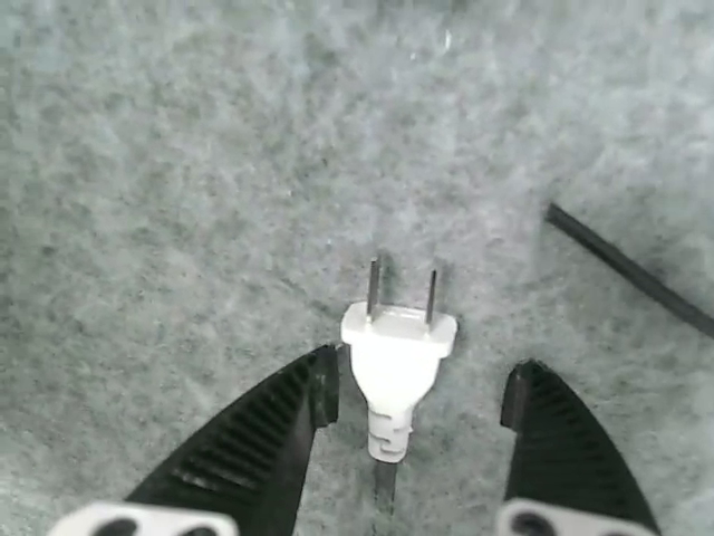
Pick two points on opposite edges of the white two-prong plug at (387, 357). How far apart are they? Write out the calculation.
Actual span ≈ 2.5 cm
Edges: (340, 336), (434, 379)
Span in the image = √((434 − 340)² + (379 − 336)²) = 103 px
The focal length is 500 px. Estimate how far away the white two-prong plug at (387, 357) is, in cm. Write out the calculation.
Distance = focal length × actual span ÷ span in the image = 500 × 2.5 ÷ 103 = 12.1 cm
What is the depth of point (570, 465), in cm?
8.6
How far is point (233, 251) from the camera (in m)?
0.127
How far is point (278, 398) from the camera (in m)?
0.107
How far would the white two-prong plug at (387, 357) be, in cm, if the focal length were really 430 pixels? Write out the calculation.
Distance = focal length × actual span ÷ span in the image = 430 × 2.5 ÷ 103 = 10.4 cm
